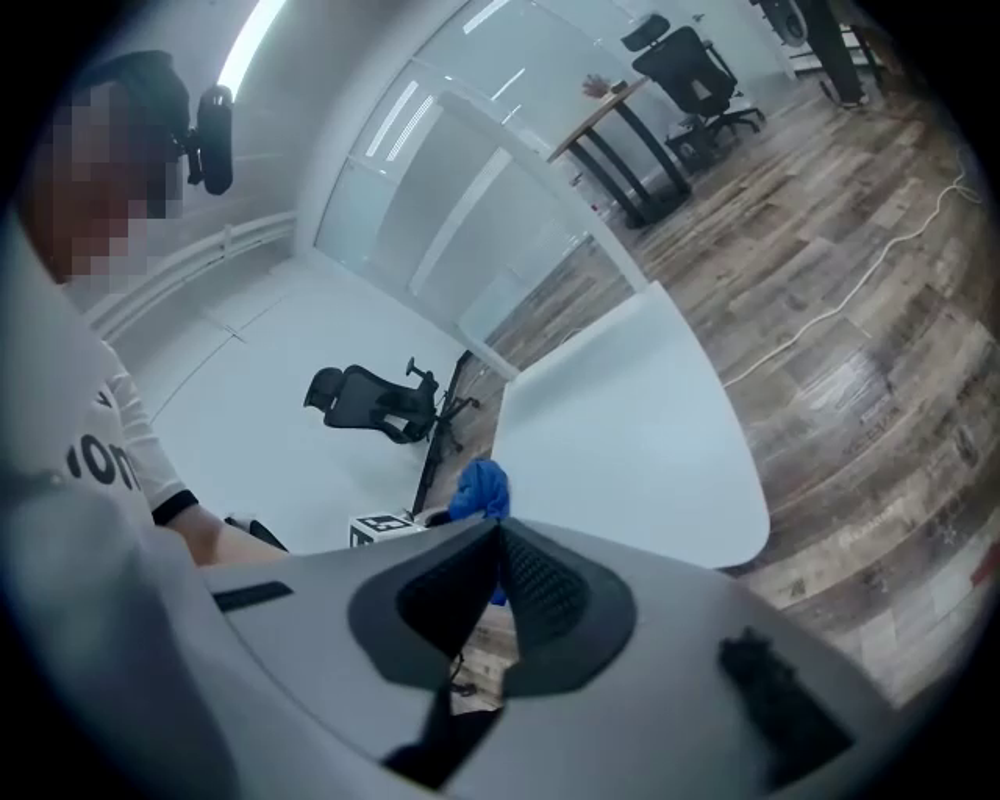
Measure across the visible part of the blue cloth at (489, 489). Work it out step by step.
True size ≈ 8.5 cm
Endpoints: (457, 489), (508, 489)
Apparent size = 508 - 457 = 51 px
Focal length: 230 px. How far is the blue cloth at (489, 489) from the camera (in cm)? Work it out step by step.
Distance = focal length * true size / apparent size = 230 * 8.5 / 51 = 38.3 cm
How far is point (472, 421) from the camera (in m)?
1.886
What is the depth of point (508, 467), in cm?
40.9
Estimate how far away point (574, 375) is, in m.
0.388
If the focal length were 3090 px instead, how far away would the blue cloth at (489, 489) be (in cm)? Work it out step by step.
Distance = focal length * true size / apparent size = 3090 * 8.5 / 51 = 515.0 cm
